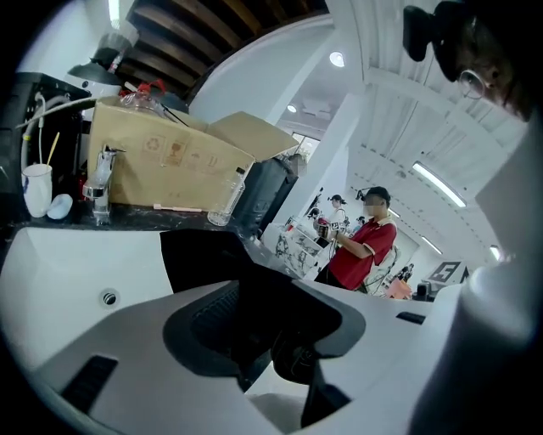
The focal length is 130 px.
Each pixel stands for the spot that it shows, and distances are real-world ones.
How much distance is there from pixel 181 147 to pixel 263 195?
90.8cm

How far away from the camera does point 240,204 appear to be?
1.106 m

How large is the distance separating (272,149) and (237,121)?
38.7 cm

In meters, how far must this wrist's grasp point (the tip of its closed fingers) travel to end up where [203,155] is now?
0.394

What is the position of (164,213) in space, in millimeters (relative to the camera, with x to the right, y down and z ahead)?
(-333, -11, 339)

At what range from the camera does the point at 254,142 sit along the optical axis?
0.568m

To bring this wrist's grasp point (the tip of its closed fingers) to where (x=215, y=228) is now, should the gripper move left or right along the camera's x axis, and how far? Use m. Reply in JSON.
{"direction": "left", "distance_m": 0.202}

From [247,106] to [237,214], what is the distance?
0.877m

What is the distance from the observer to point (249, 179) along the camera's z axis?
40.93 inches

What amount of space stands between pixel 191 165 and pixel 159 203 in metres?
0.166

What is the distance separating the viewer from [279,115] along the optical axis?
0.709 m

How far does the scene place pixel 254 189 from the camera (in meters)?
1.072

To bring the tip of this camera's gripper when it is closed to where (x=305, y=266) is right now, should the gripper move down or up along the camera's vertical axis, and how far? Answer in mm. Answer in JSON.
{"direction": "down", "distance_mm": 291}

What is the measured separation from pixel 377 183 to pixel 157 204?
476.0 centimetres

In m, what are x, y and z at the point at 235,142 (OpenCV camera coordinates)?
(-0.169, -0.372, 0.574)

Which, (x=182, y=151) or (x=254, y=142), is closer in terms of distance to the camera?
(x=182, y=151)

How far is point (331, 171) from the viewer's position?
4.588ft

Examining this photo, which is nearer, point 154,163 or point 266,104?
point 154,163

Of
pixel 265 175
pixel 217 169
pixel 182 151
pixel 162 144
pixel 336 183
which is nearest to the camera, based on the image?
pixel 162 144

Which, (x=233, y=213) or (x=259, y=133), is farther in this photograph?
(x=233, y=213)

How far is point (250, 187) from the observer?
3.485 ft

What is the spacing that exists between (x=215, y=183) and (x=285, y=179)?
1.330 m

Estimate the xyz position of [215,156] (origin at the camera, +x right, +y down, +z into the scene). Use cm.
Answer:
(-17.4, -19.3, 37.0)

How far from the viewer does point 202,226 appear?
1.336 ft

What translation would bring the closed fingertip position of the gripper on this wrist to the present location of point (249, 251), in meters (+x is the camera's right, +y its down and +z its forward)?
(-0.078, 0.063, 0.317)

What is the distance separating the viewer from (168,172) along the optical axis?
30.4cm

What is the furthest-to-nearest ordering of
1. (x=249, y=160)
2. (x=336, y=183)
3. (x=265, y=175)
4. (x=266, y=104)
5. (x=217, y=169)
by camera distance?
(x=336, y=183)
(x=265, y=175)
(x=266, y=104)
(x=249, y=160)
(x=217, y=169)
